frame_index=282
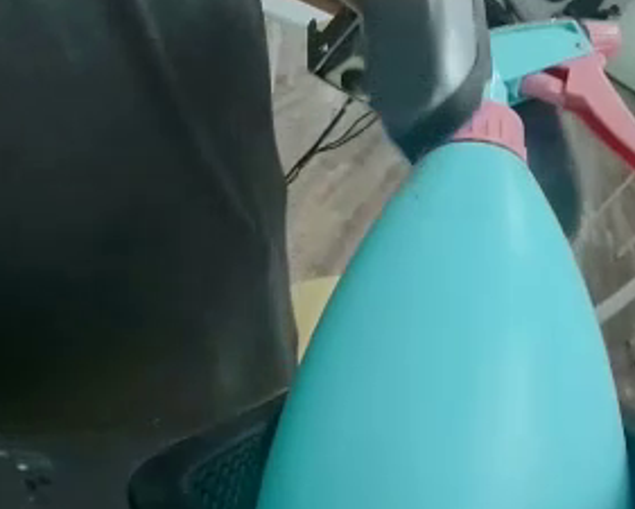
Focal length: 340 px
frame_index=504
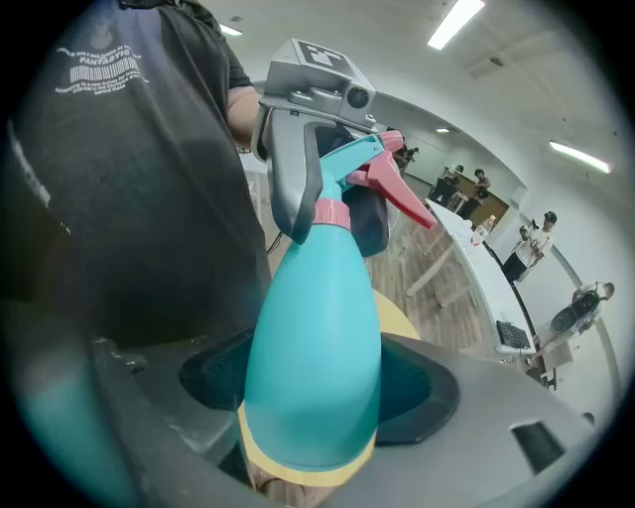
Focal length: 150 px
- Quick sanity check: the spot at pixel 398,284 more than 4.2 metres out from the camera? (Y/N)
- N
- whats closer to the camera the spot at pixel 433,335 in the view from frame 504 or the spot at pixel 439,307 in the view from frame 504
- The spot at pixel 433,335 in the view from frame 504
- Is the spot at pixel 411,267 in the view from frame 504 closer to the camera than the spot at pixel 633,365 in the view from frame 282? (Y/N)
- N
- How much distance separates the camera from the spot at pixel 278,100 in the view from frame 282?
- 2.35 metres
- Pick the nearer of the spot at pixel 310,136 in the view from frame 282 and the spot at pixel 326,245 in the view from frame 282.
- The spot at pixel 326,245 in the view from frame 282
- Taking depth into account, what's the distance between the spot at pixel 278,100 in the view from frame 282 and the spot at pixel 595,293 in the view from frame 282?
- 2.55 metres
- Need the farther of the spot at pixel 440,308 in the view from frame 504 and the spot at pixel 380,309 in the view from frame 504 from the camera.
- The spot at pixel 440,308 in the view from frame 504
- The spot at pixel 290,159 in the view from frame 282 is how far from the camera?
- 2.04 metres
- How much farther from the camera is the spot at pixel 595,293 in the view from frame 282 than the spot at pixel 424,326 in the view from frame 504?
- 0.38 metres
